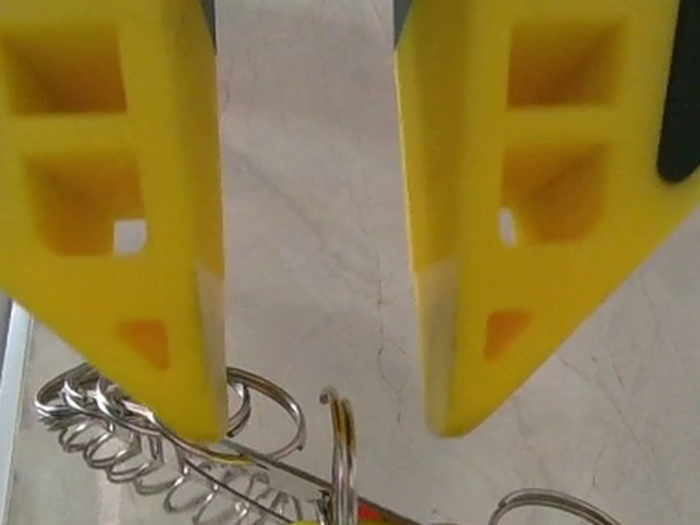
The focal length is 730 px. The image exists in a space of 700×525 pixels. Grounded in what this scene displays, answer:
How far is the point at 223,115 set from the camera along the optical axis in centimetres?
35.5

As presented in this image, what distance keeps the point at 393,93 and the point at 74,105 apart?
0.968ft

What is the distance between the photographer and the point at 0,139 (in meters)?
0.066

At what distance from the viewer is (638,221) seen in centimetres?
7.4

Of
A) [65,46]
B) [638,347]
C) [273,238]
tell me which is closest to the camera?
[65,46]

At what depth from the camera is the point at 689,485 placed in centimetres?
26.5

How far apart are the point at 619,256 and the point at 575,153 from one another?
1.2cm

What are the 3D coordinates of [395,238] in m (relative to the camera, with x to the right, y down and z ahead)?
(0.020, -0.010, 0.319)

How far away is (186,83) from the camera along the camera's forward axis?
2.97 inches

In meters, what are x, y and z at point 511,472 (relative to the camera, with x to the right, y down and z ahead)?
(0.060, 0.079, 0.270)

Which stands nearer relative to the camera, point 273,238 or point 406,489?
point 406,489

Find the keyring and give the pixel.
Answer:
[339, 448]

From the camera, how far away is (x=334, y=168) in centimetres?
33.7

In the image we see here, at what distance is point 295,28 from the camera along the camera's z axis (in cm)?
37.9

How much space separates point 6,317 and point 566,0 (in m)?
0.299

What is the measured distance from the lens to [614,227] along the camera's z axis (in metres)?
0.074

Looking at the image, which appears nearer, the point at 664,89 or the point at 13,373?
the point at 664,89
